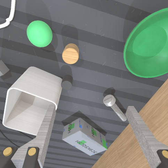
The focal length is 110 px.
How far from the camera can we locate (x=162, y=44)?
0.724 ft

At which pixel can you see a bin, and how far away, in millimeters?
(28,106), 297 millimeters

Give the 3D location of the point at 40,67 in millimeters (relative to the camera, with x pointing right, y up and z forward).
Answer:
(-102, 37, 246)

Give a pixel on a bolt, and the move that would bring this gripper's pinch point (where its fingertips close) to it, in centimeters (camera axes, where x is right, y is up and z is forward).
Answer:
(110,102), offset (5.7, -1.9, 16.0)

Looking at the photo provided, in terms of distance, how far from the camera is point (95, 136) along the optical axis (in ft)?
1.159

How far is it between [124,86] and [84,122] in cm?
16.8

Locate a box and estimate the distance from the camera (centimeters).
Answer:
(84,137), 32.3 centimeters

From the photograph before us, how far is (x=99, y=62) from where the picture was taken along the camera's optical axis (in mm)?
242

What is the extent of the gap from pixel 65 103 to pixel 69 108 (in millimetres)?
20

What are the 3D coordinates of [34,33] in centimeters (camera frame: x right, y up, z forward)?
(-7.8, 8.0, 16.7)

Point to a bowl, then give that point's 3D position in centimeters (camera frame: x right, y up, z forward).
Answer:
(158, 43), at (14.5, 7.9, 21.9)

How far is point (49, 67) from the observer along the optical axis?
24.5 centimetres

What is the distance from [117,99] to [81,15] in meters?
0.220

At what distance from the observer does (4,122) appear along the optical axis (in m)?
0.225

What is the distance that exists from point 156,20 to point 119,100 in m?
0.194

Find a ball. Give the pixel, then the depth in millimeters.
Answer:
(39, 33), 168 millimeters

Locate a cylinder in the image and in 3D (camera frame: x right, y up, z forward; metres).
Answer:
[70, 53], at (-0.024, 0.054, 0.194)

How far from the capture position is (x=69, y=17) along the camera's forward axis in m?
0.193

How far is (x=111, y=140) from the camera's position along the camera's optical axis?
421mm

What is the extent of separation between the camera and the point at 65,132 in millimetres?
341
